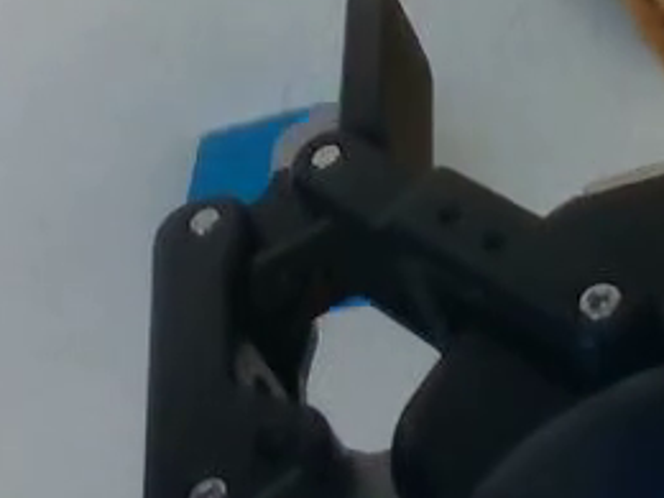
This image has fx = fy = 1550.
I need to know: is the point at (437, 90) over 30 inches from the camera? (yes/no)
no
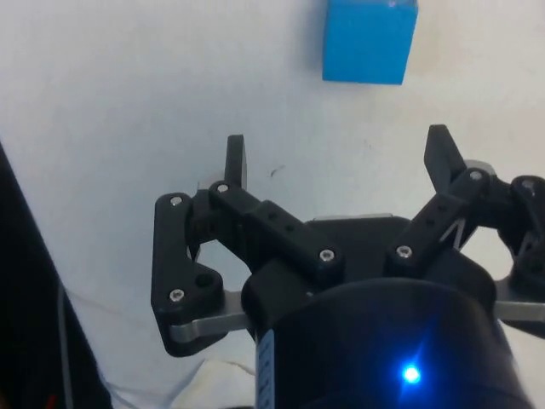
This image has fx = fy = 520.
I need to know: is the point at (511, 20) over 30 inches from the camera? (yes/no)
no
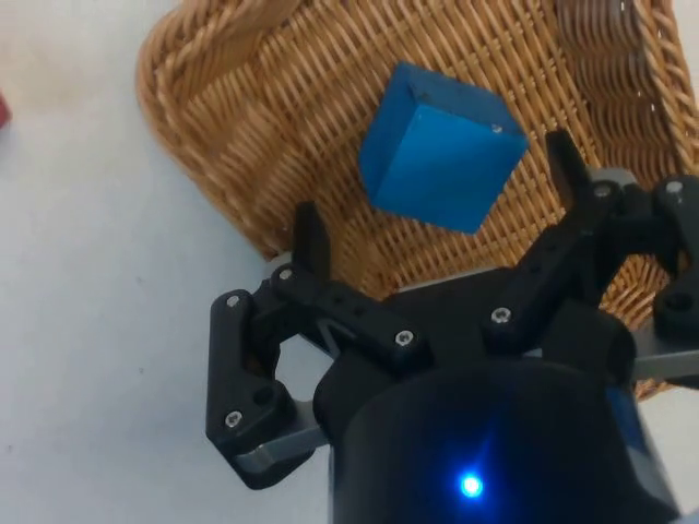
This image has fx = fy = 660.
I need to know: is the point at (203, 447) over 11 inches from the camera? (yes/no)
yes
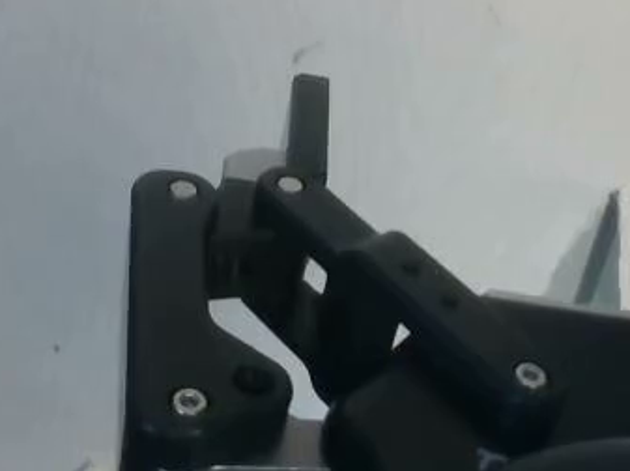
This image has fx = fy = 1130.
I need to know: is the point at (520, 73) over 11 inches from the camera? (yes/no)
yes
